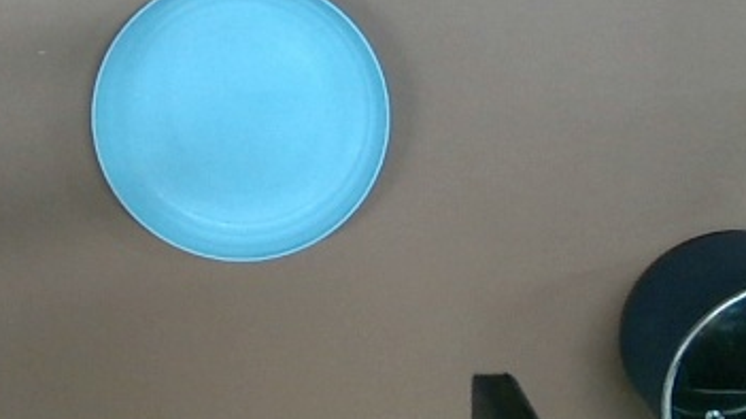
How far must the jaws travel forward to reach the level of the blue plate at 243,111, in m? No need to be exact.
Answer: Roughly 0.41 metres.
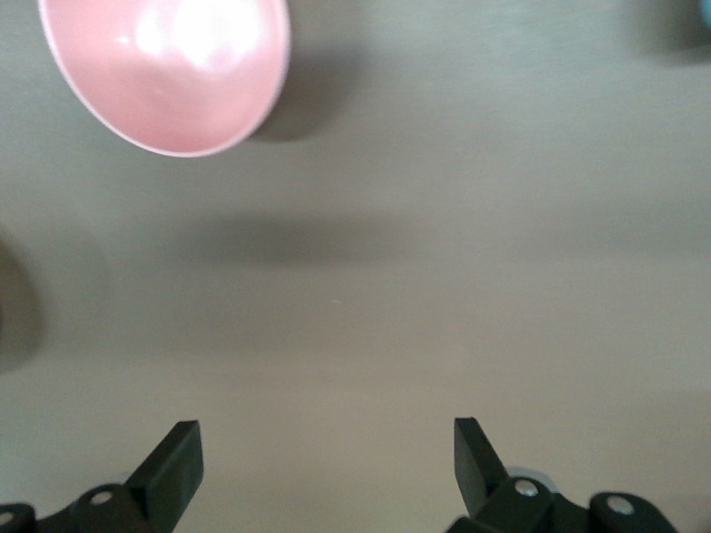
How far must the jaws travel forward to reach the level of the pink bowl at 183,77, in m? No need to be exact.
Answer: Roughly 0.15 metres.
